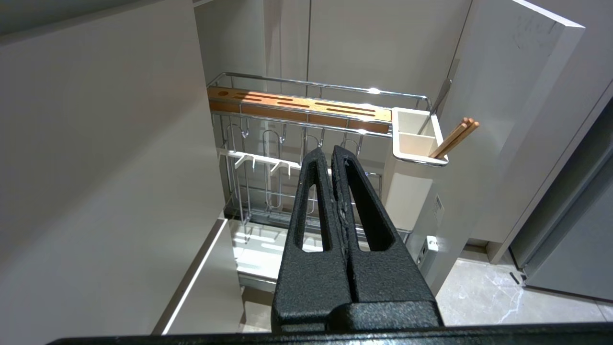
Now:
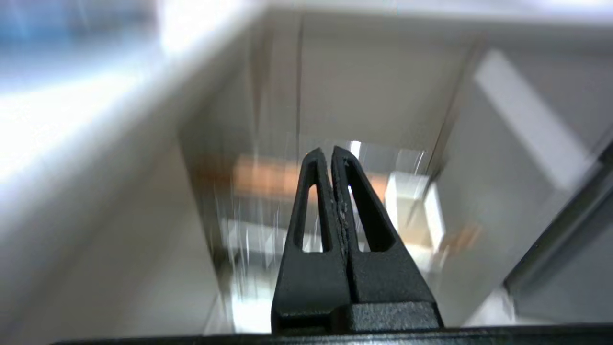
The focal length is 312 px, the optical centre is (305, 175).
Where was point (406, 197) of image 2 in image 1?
[407, 123]
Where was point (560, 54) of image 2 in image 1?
out of view
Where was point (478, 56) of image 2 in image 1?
out of view
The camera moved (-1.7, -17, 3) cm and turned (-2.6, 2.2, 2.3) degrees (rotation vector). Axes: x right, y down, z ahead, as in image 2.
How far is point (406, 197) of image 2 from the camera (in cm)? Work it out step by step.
Match in image 1: (407, 123)
Lens distortion: small
Without the rotation = (407, 123) rotated by (2.6, -2.2, -2.3) degrees = (392, 105)
Disparity in y = 105 − 197 = -92 px
Pixels from centre = 105 − 175 = -70 px
Depth = (focal length × move down − pixels from centre × move ahead) / disparity = (312 × (-17) − (-70) × 3) / (-92) = (-5304 − (-210)) / (-92) = -5094 / (-92) = 55.4 cm
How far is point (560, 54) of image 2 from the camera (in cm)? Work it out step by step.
Match in image 1: out of view, so can't triangulate
Estimated depth ≈ 53.4 cm
